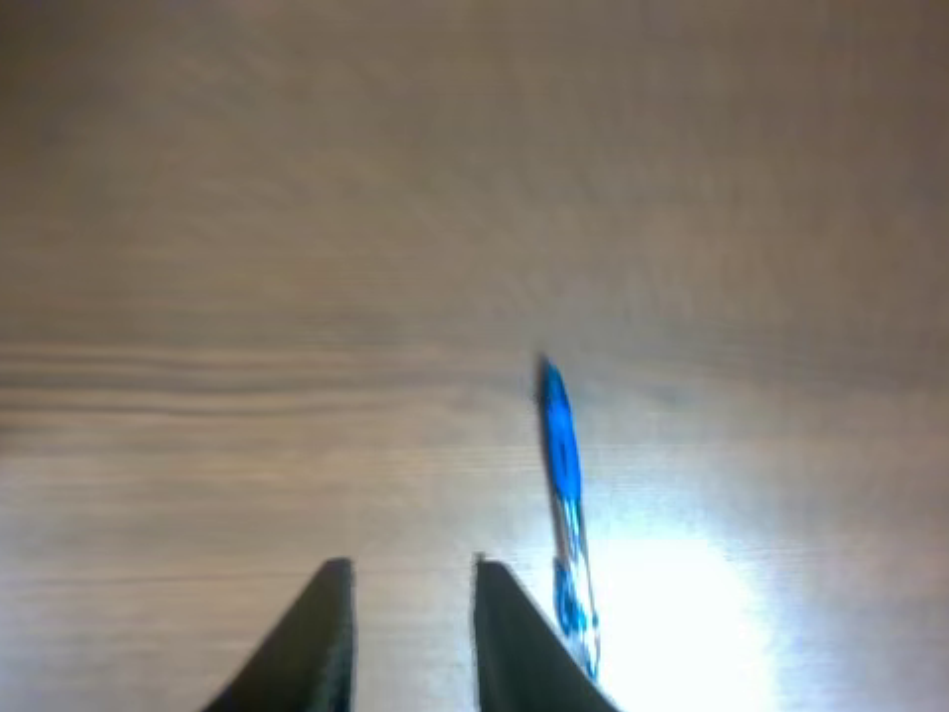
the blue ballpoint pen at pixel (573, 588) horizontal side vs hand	right
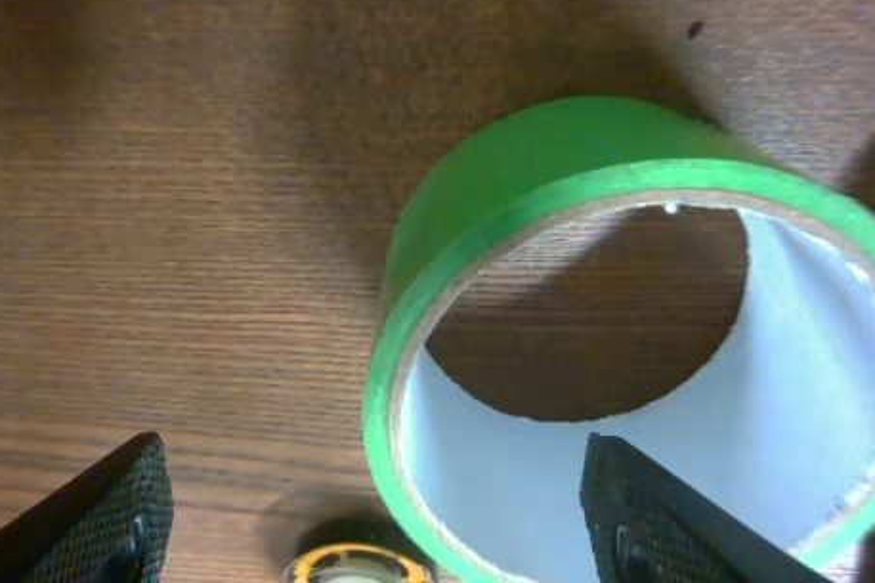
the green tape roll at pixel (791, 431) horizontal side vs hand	right
